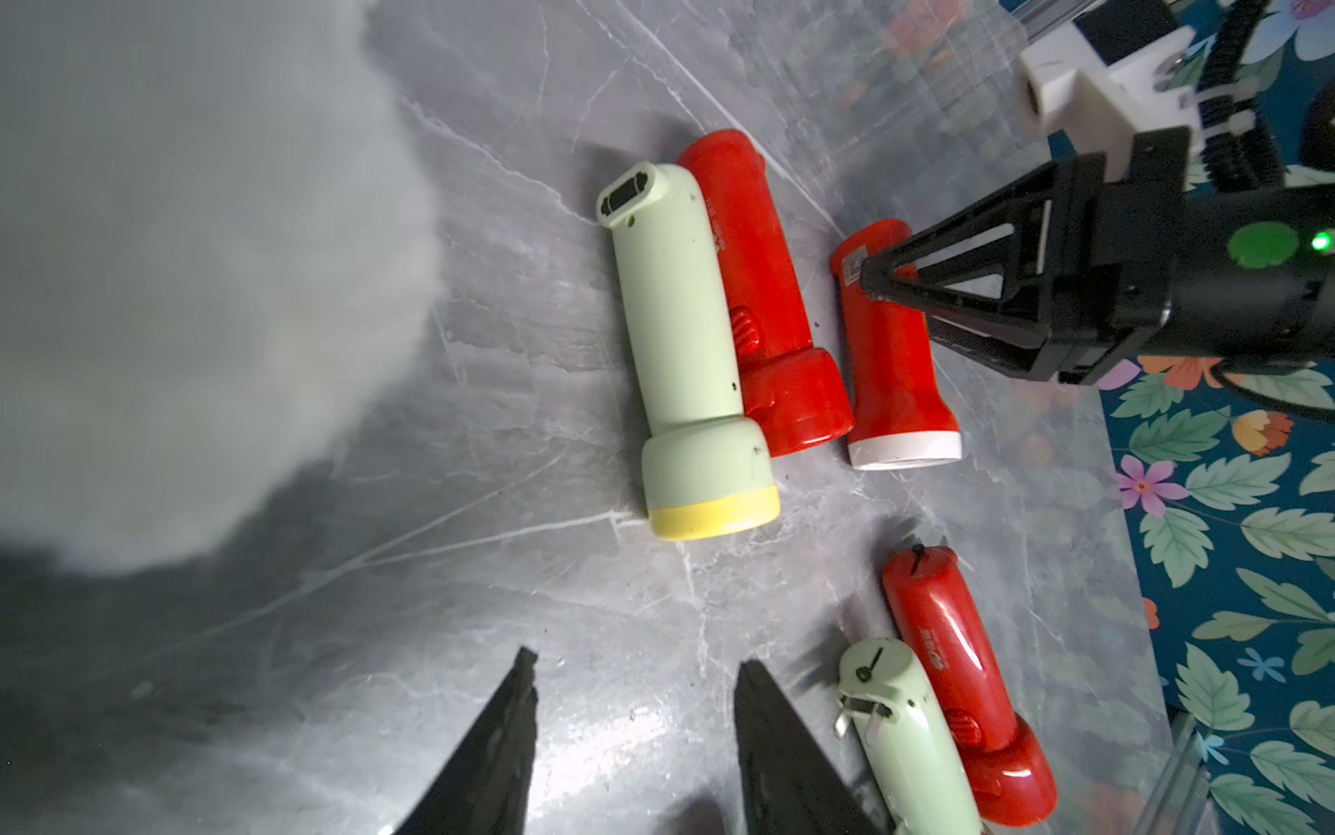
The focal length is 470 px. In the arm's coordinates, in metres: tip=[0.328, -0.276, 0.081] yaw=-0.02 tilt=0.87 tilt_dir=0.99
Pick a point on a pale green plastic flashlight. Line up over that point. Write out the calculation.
Pale green plastic flashlight: pixel (711, 494)
Going straight down, the gripper lands at: (536, 631)
Gap right in the picture: about 0.038 m
Gap up in the picture: about 0.040 m
Picture right, in the arm's axes = (cos(yaw), sin(yaw)) = (cos(-0.02), sin(-0.02)) = (1.000, -0.020)
Picture up, in the arm's axes = (-sin(yaw), cos(yaw)) = (0.020, 1.000)
Move = gap right * picture right + gap up * picture up = 0.038 * (1.000, -0.020) + 0.040 * (0.020, 1.000) = (0.039, 0.039) m
Target = tip + move = (0.328, -0.276) + (0.039, 0.039) = (0.367, -0.237) m
Distance to move = sqrt(0.039^2 + 0.039^2) = 0.055 m
Lined up before moving (within 0.02 m)? 0.055 >= 0.02, so no
